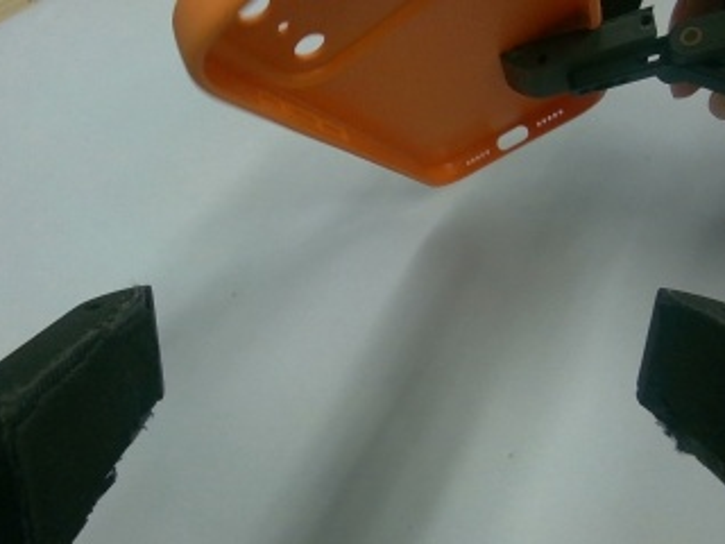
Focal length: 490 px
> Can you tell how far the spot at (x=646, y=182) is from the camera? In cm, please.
about 26.1 centimetres
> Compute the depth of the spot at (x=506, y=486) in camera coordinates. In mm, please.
about 176 millimetres
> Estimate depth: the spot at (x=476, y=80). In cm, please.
about 15.8 centimetres
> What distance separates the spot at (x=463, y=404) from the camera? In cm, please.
about 19.1 centimetres
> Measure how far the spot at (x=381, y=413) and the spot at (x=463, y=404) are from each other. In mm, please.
about 32 millimetres
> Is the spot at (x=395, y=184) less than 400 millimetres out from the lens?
yes
